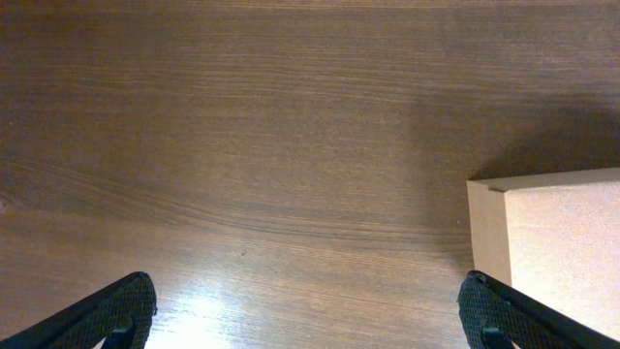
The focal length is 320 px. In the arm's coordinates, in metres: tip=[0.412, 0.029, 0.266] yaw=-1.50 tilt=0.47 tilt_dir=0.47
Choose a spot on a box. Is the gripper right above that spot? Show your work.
Box: pixel (545, 216)
Where the gripper would land: (355, 199)
Gap right in the picture ~ 0.148 m
Gap up in the picture ~ 0.002 m
Picture right, in the arm's axes = (cos(yaw), sin(yaw)) = (cos(-1.50), sin(-1.50)) = (0.071, -0.997)
Picture up, in the arm's axes = (-sin(yaw), cos(yaw)) = (0.997, 0.071)
Move = gap right * picture right + gap up * picture up = 0.148 * (0.071, -0.997) + 0.002 * (0.997, 0.071) = (0.013, -0.147) m
Goal = tip + move = (0.412, 0.029) + (0.013, -0.147) = (0.425, -0.118) m
Length of the move = sqrt(0.013**2 + (-0.147)**2) = 0.148 m
Lined up (within 0.02 m)? 0.148 >= 0.02, so no
